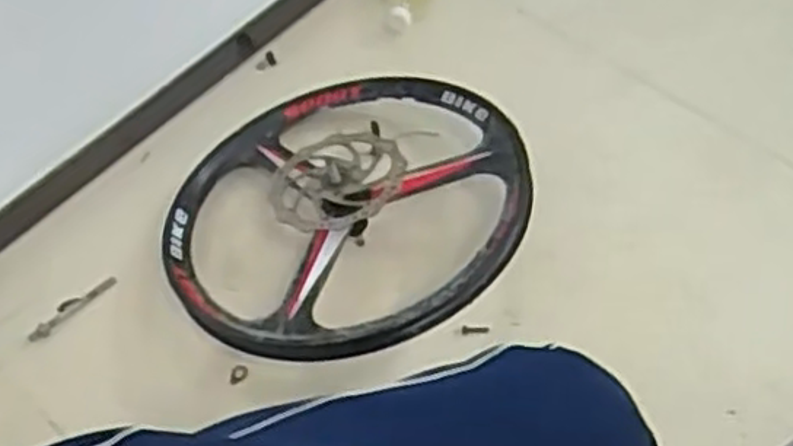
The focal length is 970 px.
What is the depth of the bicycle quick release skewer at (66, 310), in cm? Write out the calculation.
Endpoints: (28, 340), (111, 277)
Actual size: about 11.8 cm
Size in the image = sqrt((111 - 28)^2 + (340 - 277)^2) = 104 px
Depth = focal length * actual size / size in the image = 970 * 11.8 / 104 = 110.1 cm
